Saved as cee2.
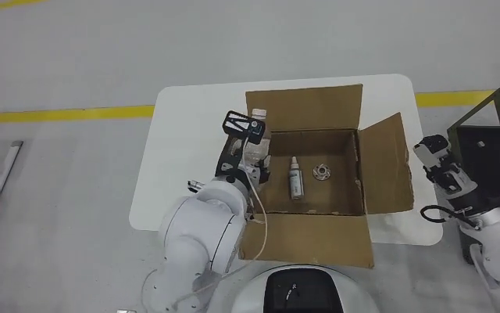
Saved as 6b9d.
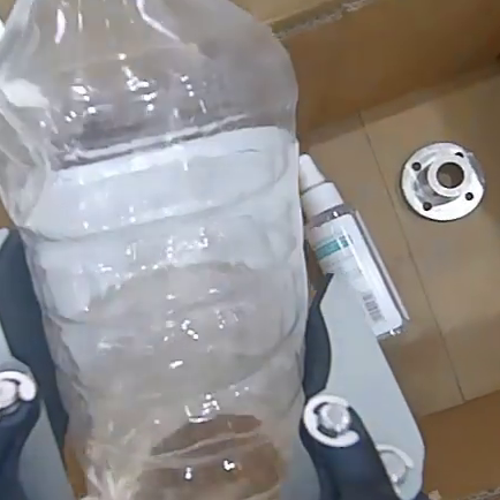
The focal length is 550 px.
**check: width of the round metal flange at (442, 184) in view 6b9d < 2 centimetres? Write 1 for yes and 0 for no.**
0

